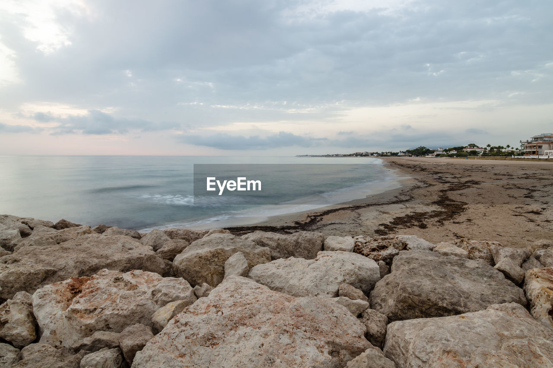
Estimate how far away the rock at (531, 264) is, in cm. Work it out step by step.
Edges: (521, 266), (544, 266)
Physical span: about 32.2 cm
Span in the image = 544 - 521 = 23 px
Focal length: about 270 px
Depth = focal length * physical span / span in the image = 270 * 32.2 / 23 = 378.0 cm
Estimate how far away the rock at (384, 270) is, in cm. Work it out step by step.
Edges: (380, 260), (383, 277)
Physical span: about 24.5 cm
Span in the image = sqrt((383 - 380)^2 + (277 - 260)^2) = 17 px
Depth = focal length * physical span / span in the image = 270 * 24.5 / 17 = 389.1 cm
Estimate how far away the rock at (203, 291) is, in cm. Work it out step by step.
Edges: (194, 294), (212, 286)
Physical span: about 23.6 cm
Span in the image = sqrt((212 - 194)^2 + (294 - 286)^2) = 20 px
Depth = focal length * physical span / span in the image = 270 * 23.6 / 20 = 318.6 cm
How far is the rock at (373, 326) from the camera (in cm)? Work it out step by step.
Edges: (373, 309), (373, 345)
Physical span: about 34.9 cm
Span in the image = 345 - 309 = 36 px
Depth = focal length * physical span / span in the image = 270 * 34.9 / 36 = 261.8 cm
